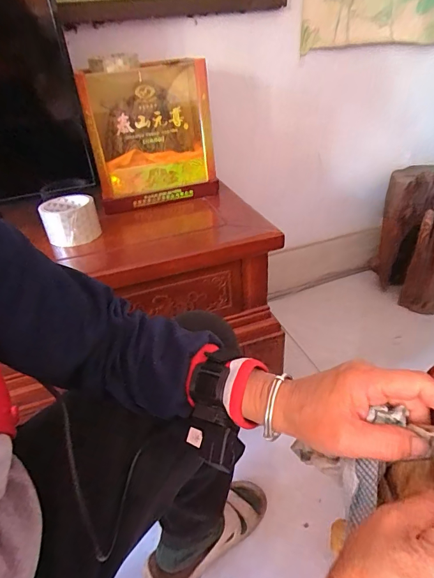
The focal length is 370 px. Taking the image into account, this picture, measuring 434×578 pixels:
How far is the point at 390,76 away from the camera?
3.560 feet

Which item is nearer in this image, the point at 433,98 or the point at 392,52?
the point at 392,52

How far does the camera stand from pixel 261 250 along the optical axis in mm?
622

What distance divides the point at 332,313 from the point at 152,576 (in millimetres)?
914

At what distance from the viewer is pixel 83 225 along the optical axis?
2.093ft

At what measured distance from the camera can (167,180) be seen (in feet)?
2.517

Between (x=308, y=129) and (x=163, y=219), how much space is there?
2.010ft

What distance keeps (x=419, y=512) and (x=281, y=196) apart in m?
1.127

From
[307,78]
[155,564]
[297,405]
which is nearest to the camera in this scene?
[297,405]

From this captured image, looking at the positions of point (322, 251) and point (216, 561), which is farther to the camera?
point (322, 251)

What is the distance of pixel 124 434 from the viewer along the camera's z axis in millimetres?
400

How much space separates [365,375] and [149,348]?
0.635ft

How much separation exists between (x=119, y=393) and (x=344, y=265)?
1.110 metres

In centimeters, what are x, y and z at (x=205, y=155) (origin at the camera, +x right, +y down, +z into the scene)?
(-2.4, -28.0, 78.6)

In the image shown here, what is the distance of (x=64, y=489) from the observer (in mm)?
402

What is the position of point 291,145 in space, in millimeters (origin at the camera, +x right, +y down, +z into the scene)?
(234, -447, 1164)

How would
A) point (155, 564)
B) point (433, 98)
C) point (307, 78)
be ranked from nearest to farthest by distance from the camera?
point (155, 564), point (307, 78), point (433, 98)

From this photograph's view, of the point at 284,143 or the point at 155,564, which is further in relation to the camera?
the point at 284,143

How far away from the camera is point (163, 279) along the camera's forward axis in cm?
61.0

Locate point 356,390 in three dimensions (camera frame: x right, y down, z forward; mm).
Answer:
(100, 73, 268)

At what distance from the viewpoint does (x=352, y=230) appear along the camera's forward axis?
1300 millimetres

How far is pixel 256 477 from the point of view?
30.19 inches

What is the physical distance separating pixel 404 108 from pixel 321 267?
1.816 ft
